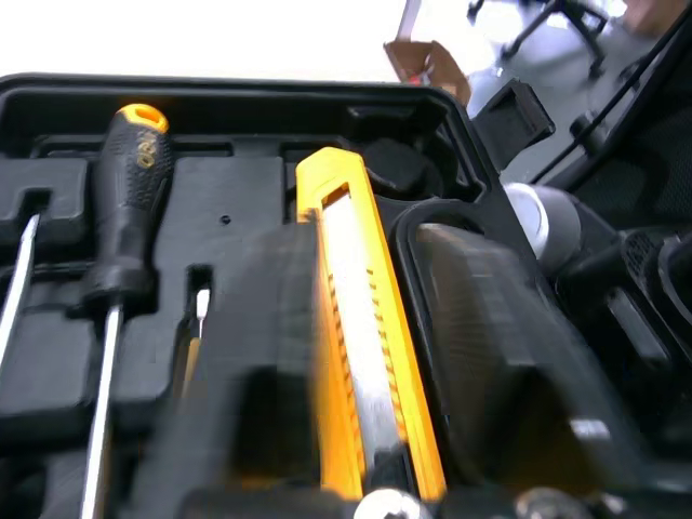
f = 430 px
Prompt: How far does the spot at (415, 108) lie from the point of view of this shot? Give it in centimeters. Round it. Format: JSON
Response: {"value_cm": 24}

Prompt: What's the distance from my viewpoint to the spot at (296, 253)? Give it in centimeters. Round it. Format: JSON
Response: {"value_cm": 7}

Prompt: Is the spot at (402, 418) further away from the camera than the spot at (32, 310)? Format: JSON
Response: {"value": false}

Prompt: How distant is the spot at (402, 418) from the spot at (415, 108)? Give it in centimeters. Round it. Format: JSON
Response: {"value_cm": 18}

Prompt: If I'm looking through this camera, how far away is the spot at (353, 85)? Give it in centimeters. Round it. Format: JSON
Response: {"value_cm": 23}

